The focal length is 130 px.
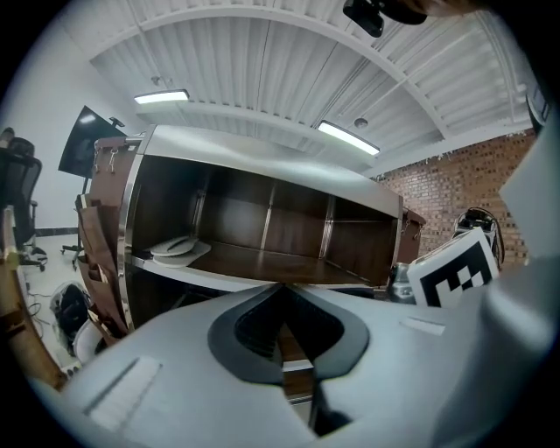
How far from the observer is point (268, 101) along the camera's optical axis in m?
1.768

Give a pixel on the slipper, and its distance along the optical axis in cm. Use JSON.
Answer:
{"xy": [180, 249], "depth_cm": 28.5}

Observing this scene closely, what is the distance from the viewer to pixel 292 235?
704 millimetres

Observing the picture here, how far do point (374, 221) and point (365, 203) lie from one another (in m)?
0.199

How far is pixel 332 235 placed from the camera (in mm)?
705

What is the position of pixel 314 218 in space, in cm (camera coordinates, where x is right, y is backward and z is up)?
(19.8, -73.7, 1.3)

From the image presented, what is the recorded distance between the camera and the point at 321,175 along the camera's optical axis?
0.890 ft

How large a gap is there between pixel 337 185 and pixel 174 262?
40.6 centimetres

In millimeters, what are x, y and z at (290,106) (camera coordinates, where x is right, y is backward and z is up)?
(188, -1804, 1924)

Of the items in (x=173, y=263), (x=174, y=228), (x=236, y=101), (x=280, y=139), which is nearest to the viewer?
(x=173, y=263)

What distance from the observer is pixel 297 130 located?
219.1 centimetres

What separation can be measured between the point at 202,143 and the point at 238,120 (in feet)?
9.670

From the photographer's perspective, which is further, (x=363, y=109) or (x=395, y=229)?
(x=363, y=109)

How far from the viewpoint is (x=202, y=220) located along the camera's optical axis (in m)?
0.608

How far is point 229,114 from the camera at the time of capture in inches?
76.02

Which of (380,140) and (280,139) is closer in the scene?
(380,140)

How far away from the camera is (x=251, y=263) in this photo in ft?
1.334

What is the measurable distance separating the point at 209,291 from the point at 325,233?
717 mm
